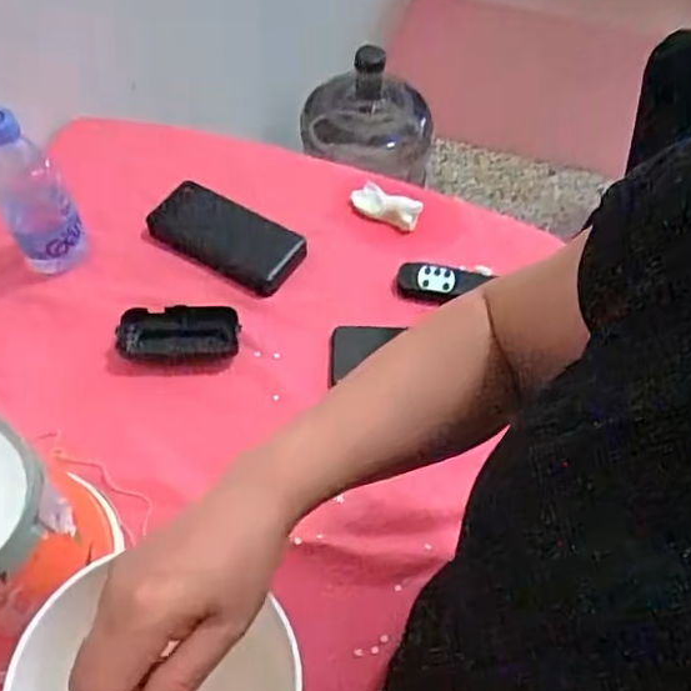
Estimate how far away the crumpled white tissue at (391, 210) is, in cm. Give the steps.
Opposite edges: (351, 193), (419, 219)
True span ≈ 8.0 cm
Span in the image = √((419 - 351)² + (219 - 193)²) = 73 px
Focal length ≈ 720 px
Distance from the camera = focal length × true span / span in the image = 720 × 8.0 / 73 = 78.9 cm
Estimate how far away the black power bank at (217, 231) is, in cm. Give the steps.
Opposite edges: (160, 203), (292, 273)
True span ≈ 15.5 cm
Span in the image = √((292 - 160)² + (273 - 203)²) = 149 px
Distance from the camera = focal length × true span / span in the image = 720 × 15.5 / 149 = 74.9 cm
